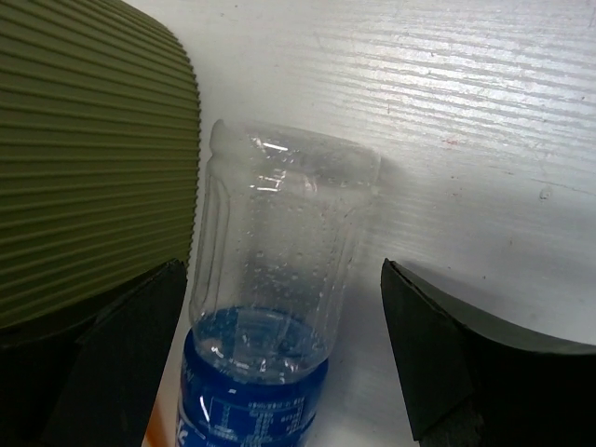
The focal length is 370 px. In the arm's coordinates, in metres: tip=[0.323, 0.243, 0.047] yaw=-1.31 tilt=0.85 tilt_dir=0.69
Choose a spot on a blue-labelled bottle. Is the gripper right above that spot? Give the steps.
Blue-labelled bottle: pixel (271, 279)
Spot straight below the gripper: (314, 254)
Offset right in the picture ≈ -0.023 m
Offset up in the picture ≈ -0.015 m
Picture right, in the arm's axes = (cos(yaw), sin(yaw)) = (cos(-1.31), sin(-1.31)) = (0.258, -0.966)
Picture up, in the arm's axes = (-sin(yaw), cos(yaw)) = (0.966, 0.258)
Move = offset right * picture right + offset up * picture up = -0.023 * (0.258, -0.966) + (-0.015) * (0.966, 0.258) = (-0.020, 0.018) m
Goal = tip + move = (0.323, 0.243) + (-0.020, 0.018) = (0.303, 0.261) m
Distance to move = sqrt((-0.020)^2 + 0.018^2) = 0.027 m
Lined up (within 0.02 m)? 0.027 >= 0.02, so no
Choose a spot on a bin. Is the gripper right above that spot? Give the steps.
Bin: pixel (93, 140)
Spot straight below the gripper: (314, 254)
Offset right in the picture ≈ -0.054 m
Offset up in the picture ≈ 0.050 m
Picture right, in the arm's axes = (cos(yaw), sin(yaw)) = (cos(-1.31), sin(-1.31)) = (0.258, -0.966)
Picture up, in the arm's axes = (-sin(yaw), cos(yaw)) = (0.966, 0.258)
Move = offset right * picture right + offset up * picture up = -0.054 * (0.258, -0.966) + 0.050 * (0.966, 0.258) = (0.034, 0.065) m
Goal = tip + move = (0.323, 0.243) + (0.034, 0.065) = (0.357, 0.308) m
Distance to move = sqrt(0.034^2 + 0.065^2) = 0.073 m
Lined up (within 0.02 m)? 0.073 >= 0.02, so no
